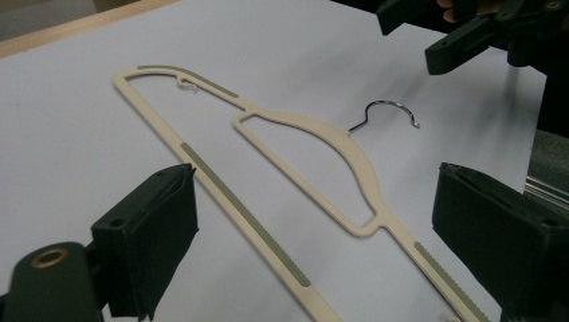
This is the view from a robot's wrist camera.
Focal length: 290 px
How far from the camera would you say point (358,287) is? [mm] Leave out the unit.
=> 172
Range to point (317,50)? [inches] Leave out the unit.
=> 14.4
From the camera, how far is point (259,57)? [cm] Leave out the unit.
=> 35.0
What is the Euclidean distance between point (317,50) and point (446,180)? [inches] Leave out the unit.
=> 12.5
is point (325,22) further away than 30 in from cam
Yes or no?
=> no
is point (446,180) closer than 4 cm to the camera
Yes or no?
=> no
